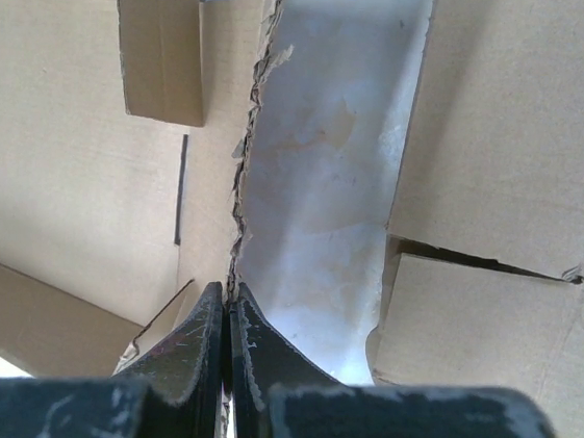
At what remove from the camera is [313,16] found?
19.5 centimetres

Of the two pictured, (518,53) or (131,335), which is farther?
(131,335)

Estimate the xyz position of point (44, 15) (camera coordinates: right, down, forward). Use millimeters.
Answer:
(-141, -116, 242)

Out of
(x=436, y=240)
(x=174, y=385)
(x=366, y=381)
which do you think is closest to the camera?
(x=174, y=385)

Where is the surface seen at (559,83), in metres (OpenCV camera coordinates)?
(0.077, -0.039, 0.141)

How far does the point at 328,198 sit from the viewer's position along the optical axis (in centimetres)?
21.2

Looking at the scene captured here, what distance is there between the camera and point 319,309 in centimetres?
22.6

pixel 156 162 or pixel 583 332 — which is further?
pixel 156 162

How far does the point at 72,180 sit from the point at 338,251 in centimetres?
16.5

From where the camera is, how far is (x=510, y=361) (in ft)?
0.553

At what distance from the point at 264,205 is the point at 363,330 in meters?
0.077

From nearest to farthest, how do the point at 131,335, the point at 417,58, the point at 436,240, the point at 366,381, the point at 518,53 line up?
1. the point at 518,53
2. the point at 436,240
3. the point at 417,58
4. the point at 366,381
5. the point at 131,335

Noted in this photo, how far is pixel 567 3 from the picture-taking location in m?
0.137

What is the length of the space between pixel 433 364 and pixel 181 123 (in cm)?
14.2

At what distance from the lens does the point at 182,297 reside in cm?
23.5

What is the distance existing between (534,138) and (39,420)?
0.153 metres

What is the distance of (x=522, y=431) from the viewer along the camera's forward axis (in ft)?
0.107

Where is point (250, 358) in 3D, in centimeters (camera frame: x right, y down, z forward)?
(-0.8, 2.6, 8.4)

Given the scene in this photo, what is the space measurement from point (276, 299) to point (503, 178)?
0.406ft

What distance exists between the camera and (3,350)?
227 millimetres

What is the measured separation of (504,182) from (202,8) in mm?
144

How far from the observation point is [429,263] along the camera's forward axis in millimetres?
165

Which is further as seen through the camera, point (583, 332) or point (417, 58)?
point (417, 58)
